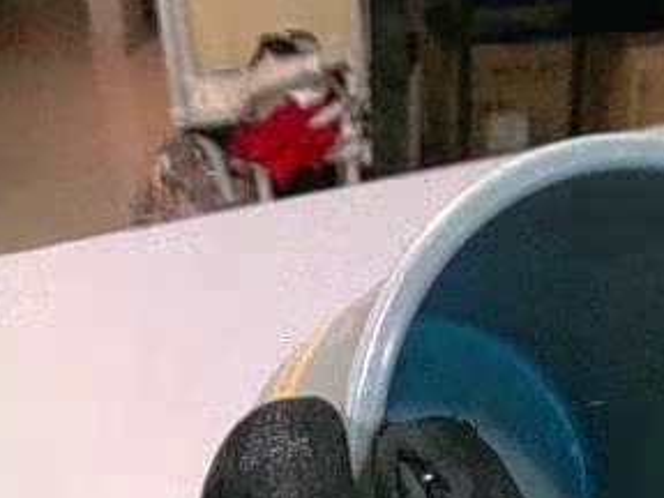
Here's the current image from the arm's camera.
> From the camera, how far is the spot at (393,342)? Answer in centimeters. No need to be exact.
10 centimeters.
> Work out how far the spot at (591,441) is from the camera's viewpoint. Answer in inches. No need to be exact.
6 inches.
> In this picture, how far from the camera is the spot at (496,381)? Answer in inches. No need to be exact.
6 inches.
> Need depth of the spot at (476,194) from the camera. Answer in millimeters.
98 millimeters.
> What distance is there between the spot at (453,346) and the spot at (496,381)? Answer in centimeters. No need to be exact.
1 centimeter.
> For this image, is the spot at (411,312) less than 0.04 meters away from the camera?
No.
